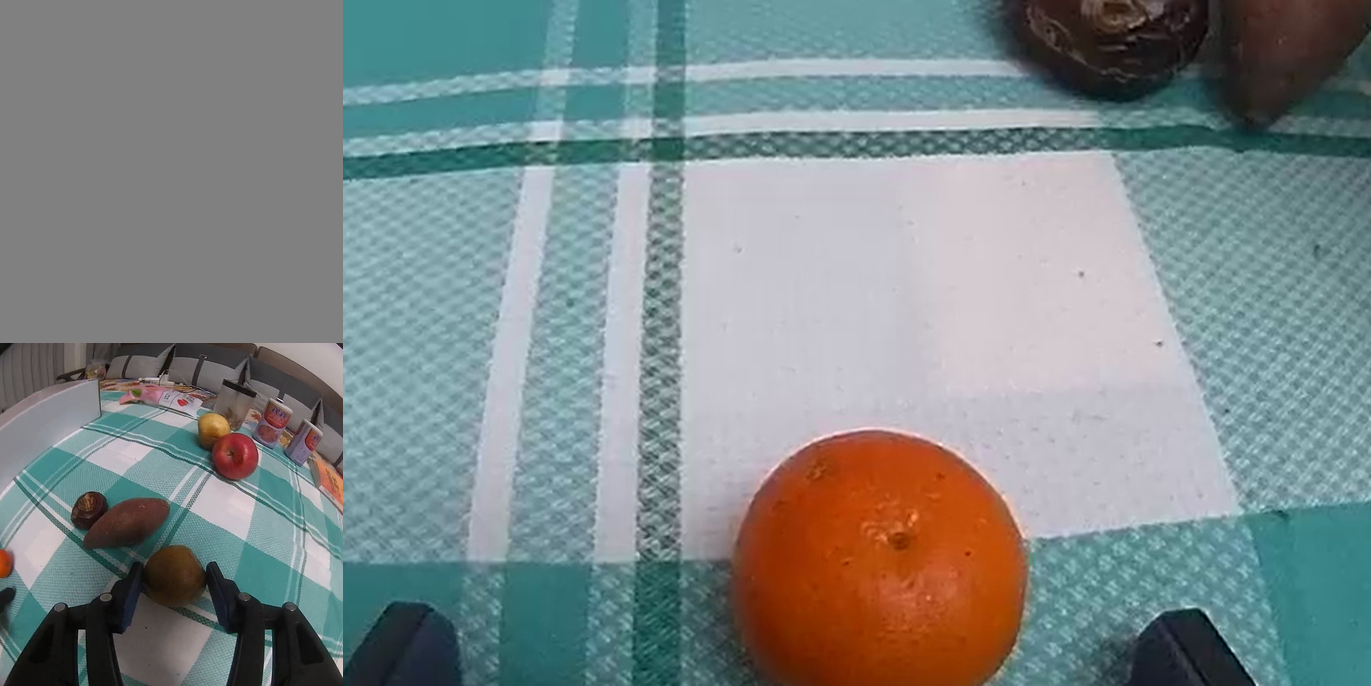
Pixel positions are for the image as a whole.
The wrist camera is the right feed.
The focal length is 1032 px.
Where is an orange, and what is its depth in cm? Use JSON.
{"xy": [879, 577], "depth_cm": 10.2}
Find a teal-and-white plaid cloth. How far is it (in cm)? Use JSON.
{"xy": [887, 282], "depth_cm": 15.9}
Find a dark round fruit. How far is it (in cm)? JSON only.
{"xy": [1105, 8], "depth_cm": 18.0}
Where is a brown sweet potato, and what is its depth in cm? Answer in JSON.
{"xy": [1296, 14], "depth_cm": 17.4}
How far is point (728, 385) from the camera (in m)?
0.147
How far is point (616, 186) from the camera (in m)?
0.173
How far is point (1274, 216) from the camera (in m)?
0.170
